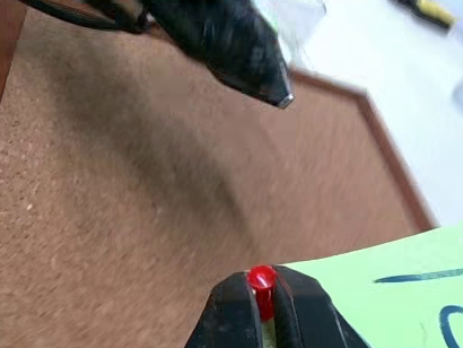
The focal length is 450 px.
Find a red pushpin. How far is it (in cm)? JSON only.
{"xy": [260, 278], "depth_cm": 9.9}
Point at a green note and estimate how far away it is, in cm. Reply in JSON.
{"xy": [427, 333], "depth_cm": 12.1}
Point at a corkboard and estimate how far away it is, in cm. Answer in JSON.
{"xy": [89, 295], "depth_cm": 17.1}
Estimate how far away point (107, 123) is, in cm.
23.6
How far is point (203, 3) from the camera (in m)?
0.173
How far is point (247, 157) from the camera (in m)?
0.269
